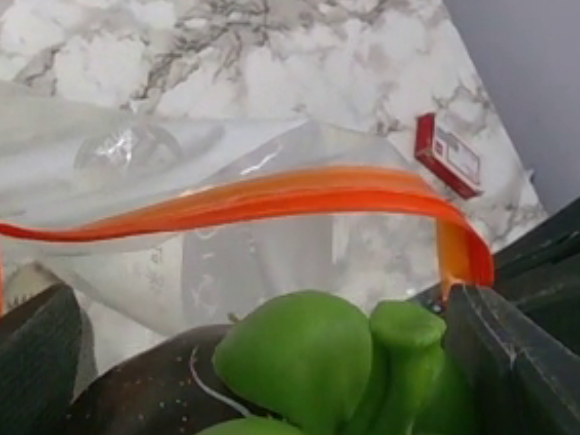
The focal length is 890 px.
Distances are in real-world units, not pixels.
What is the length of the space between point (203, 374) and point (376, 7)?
58.7 centimetres

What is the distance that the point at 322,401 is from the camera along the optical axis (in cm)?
11.2

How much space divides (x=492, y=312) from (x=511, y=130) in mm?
730

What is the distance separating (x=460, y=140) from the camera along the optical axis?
0.690 m

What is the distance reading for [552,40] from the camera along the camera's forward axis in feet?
2.515

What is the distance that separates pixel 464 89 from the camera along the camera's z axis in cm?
74.5

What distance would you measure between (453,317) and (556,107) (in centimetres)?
69.8

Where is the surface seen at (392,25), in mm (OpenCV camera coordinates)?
(80, -149, 685)

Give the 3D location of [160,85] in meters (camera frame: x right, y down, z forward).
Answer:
(-0.071, -0.073, 0.490)

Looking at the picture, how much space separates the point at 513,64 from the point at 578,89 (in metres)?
0.062

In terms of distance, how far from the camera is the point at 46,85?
0.434 m

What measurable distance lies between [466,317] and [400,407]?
0.090ft

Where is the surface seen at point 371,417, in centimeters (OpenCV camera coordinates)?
(1.0, 2.4, 11.0)

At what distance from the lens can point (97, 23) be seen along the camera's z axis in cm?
46.7

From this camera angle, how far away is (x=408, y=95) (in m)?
0.677

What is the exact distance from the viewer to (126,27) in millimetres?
481

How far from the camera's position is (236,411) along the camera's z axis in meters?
0.116
